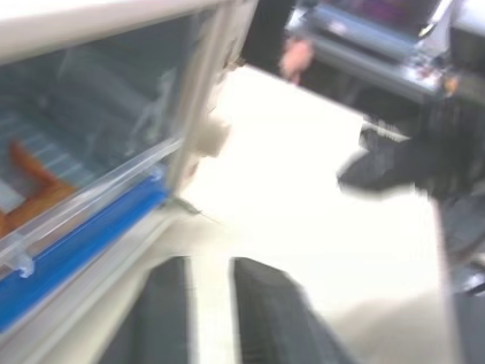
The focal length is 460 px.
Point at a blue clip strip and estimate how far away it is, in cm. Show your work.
Pixel: (76, 248)
Endpoints: (62, 237), (84, 265)
Size in the image = sqrt((84 - 62)**2 + (265 - 237)**2) = 36 px
True size ~ 2.0 cm
Depth = focal length * true size / size in the image = 460 * 2.0 / 36 = 25.6 cm
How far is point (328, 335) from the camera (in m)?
0.071
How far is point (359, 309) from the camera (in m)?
0.359
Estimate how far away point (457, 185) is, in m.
0.294
